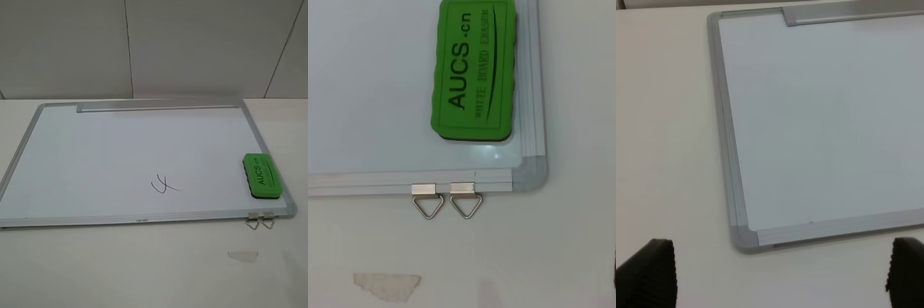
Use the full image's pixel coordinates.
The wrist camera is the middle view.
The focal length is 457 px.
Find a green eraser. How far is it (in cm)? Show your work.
Location: (474, 68)
Opposite edges: (436, 64), (513, 69)
Size in the image = sqrt((513 - 436)**2 + (69 - 64)**2) = 77 px
Actual size ~ 5.6 cm
Depth = focal length * actual size / size in the image = 457 * 5.6 / 77 = 33.2 cm
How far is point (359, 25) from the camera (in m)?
0.382
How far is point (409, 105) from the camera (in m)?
0.363
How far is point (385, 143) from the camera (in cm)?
36.2
